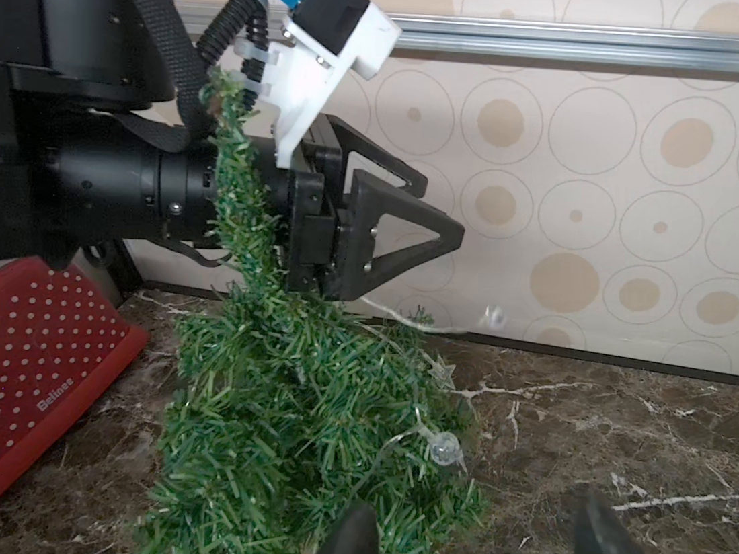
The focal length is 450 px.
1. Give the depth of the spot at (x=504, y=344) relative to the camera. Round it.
about 28 in
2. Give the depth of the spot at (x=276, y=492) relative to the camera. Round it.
about 9 in
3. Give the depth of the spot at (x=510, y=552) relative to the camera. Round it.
about 19 in
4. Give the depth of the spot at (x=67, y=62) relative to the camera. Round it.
about 8 in
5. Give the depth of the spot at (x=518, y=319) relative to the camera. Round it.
about 28 in
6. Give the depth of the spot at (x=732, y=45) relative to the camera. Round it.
about 15 in
